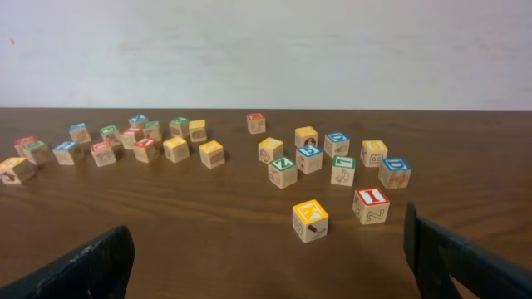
When swapping the blue-lettered block at pixel x=396, y=169 and the yellow block at pixel x=311, y=213, which object travels toward the right of the frame: the yellow block at pixel x=311, y=213 or the blue-lettered block at pixel x=396, y=169?
=> the yellow block
When swapping the yellow block at pixel x=311, y=213 and the blue-lettered block at pixel x=396, y=169, which object travels toward the left of the frame: the blue-lettered block at pixel x=396, y=169 or the yellow block at pixel x=311, y=213?
=> the blue-lettered block
